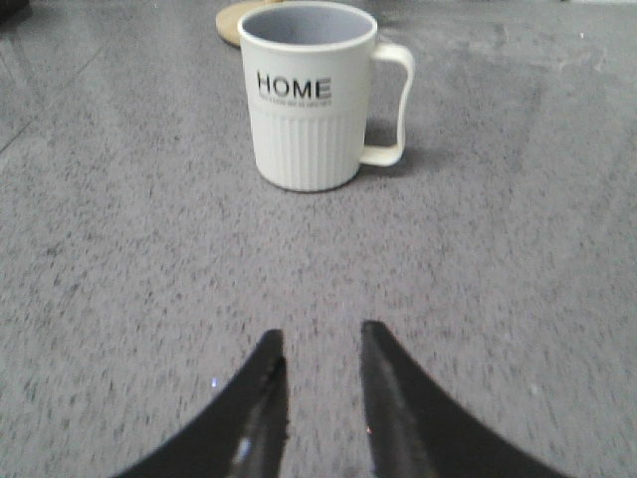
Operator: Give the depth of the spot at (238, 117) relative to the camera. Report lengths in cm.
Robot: The depth of the spot at (238, 117) is 41.2 centimeters.
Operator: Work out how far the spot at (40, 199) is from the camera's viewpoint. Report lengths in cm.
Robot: The camera sees the spot at (40, 199) at a depth of 32.2 centimeters.
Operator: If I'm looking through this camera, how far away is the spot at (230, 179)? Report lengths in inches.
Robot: The spot at (230, 179) appears at a camera distance of 13.5 inches.
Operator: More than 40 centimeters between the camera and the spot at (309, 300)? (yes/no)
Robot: no
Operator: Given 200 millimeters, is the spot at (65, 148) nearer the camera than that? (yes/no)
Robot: no
